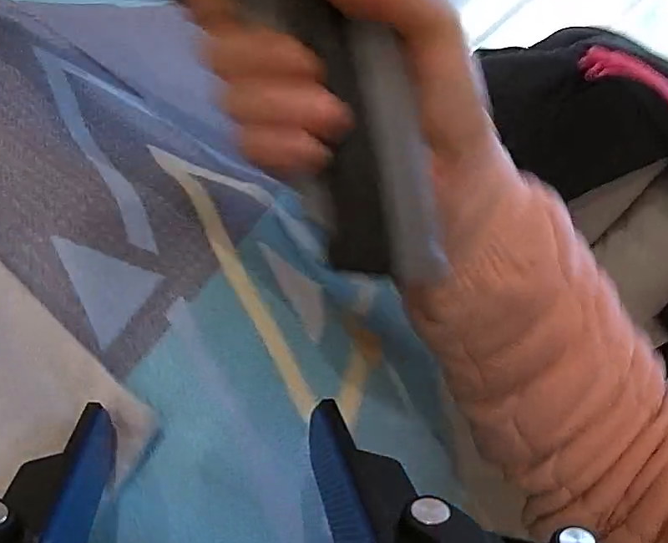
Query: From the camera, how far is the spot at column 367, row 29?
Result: Roughly 0.138 meters from the viewpoint.
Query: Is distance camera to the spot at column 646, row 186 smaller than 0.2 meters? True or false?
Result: false
